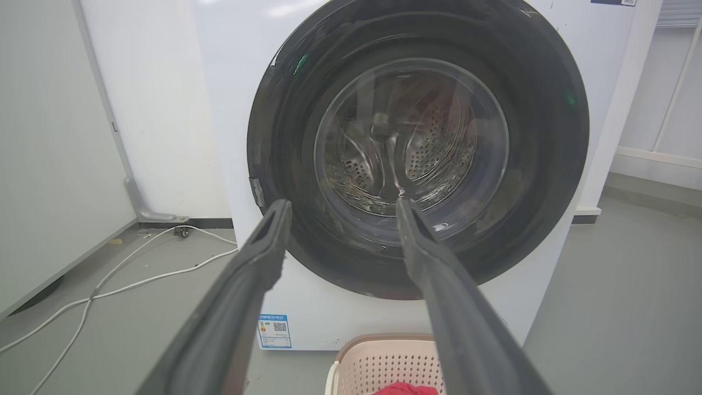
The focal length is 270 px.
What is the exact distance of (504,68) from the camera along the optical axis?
34.7 centimetres

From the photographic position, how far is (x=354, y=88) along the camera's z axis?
39.8cm

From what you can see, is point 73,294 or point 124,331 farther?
point 73,294

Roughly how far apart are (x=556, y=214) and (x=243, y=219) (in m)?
0.51

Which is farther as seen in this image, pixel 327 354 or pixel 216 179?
pixel 216 179

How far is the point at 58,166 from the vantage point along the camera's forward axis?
78.9cm

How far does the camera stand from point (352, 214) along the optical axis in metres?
0.50

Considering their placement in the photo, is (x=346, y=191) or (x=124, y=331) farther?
(x=124, y=331)

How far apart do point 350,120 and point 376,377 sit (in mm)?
503

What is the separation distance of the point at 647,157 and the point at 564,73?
165.7 centimetres

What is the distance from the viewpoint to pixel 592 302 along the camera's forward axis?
29.66 inches

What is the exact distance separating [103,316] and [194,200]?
498mm

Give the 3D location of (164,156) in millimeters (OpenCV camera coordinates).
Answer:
(-720, -128, 1039)

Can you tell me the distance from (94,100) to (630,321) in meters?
1.80

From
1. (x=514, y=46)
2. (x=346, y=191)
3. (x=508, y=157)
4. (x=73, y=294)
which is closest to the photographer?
(x=514, y=46)

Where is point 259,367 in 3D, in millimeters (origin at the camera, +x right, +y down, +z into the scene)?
(-205, 411, 607)

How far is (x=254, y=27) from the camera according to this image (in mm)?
363

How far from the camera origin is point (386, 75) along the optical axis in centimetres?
39.3

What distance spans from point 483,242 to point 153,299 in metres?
0.94

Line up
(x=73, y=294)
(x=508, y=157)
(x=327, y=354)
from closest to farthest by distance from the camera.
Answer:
1. (x=508, y=157)
2. (x=327, y=354)
3. (x=73, y=294)

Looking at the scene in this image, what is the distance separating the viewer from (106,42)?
0.88 metres

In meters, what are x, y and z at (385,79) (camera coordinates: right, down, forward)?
(0.053, -0.161, 0.398)

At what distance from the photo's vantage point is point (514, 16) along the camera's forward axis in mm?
306
